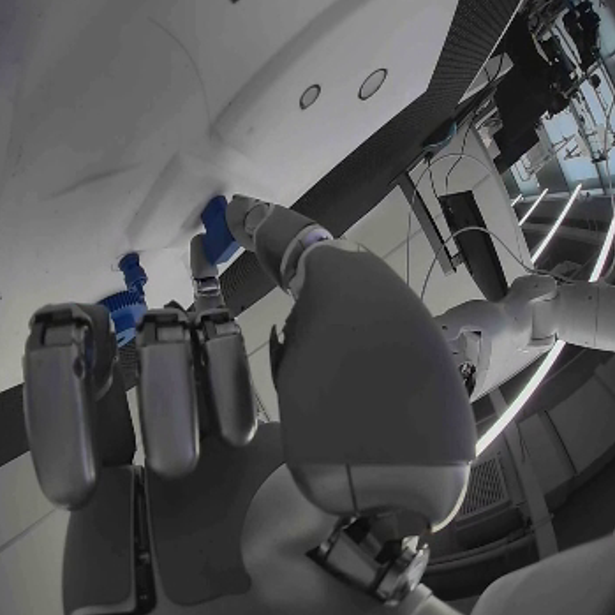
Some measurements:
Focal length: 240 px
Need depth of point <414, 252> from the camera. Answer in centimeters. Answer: 131.9 cm
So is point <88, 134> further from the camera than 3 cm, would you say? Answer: yes
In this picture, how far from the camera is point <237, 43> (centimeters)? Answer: 5.7 cm
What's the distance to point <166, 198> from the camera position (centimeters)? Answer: 9.6 cm
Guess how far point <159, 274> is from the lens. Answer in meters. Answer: 0.164 m
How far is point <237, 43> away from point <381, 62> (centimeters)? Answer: 9.2 cm
